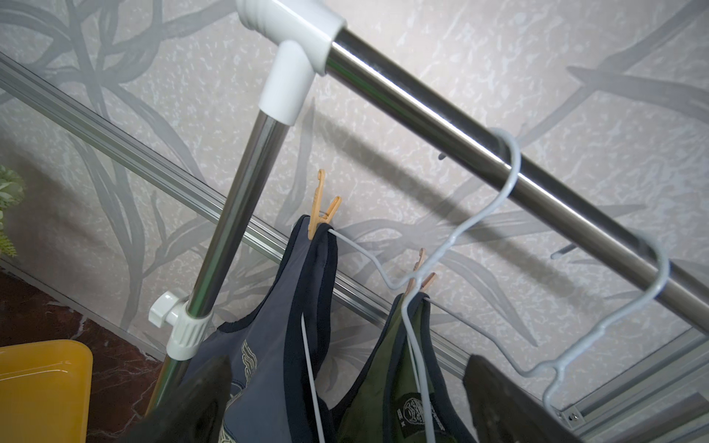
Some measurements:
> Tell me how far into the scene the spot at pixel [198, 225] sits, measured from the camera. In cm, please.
About 44.5 cm from the camera.
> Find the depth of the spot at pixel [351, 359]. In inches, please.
Looks like 19.8 in.
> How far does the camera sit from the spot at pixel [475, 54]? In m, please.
The depth is 0.300 m.
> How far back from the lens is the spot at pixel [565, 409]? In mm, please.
The spot at pixel [565, 409] sits about 450 mm away.
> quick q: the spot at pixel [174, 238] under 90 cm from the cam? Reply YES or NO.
YES.
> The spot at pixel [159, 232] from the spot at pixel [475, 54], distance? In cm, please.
My estimate is 56.6 cm.
